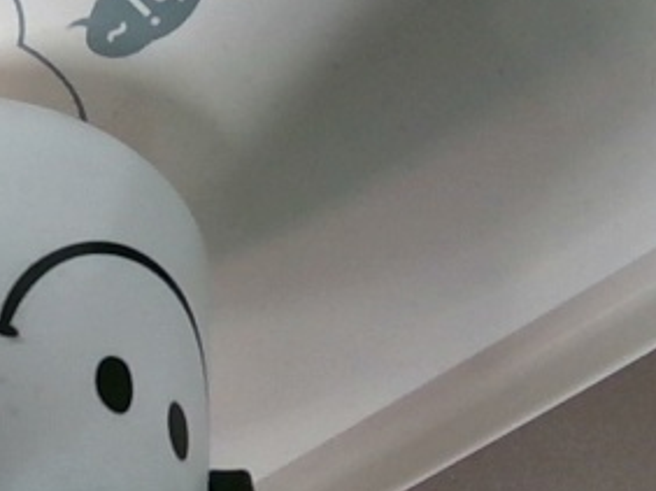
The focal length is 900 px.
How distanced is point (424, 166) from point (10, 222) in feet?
0.351

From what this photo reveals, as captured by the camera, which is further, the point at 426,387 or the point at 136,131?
the point at 426,387

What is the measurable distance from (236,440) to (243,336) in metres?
0.033

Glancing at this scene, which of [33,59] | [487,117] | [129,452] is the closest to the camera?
[129,452]

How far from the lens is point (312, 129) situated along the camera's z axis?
0.203 metres

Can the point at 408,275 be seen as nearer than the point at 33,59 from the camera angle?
No

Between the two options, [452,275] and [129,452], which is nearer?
[129,452]

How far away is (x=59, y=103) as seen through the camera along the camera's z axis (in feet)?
0.624

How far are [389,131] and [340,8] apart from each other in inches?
1.24

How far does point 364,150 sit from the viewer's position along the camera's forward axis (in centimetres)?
20.8

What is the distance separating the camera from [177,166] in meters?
0.202

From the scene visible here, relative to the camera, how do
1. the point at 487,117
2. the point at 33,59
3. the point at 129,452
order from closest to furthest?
the point at 129,452
the point at 33,59
the point at 487,117

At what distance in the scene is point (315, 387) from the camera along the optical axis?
0.237m

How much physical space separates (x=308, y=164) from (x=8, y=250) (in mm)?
90

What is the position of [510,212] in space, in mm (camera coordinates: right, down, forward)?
(44, -8, 223)

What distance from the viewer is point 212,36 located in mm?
189

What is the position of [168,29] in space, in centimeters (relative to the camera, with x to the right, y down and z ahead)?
(-3.4, -4.6, 18.7)

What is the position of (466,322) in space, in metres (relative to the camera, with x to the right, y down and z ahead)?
(0.035, 0.019, 0.236)

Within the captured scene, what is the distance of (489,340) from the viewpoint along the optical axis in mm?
240

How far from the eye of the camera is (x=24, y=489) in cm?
10.7

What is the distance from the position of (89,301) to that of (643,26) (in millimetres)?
141

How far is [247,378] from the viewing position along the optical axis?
9.16 inches

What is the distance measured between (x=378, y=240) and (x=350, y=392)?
4.5 cm
